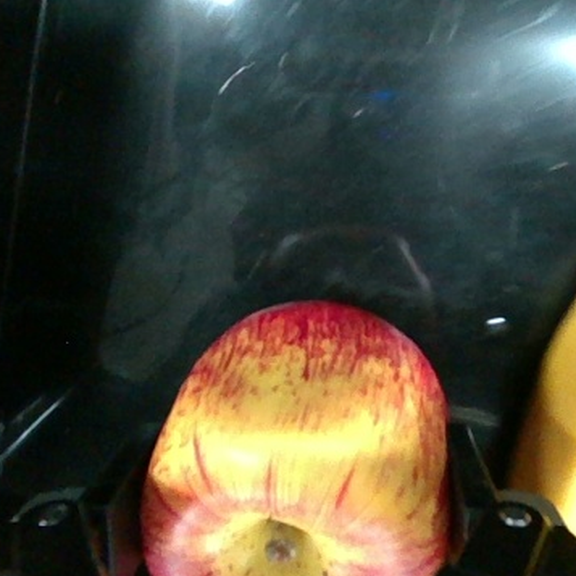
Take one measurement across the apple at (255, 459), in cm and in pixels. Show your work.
Physical size ≈ 6.1 cm
Endpoints: (152, 459), (446, 459)
Apparent size = 446 - 152 = 294 px
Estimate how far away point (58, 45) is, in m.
0.17
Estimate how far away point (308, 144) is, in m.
0.17
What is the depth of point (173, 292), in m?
0.19
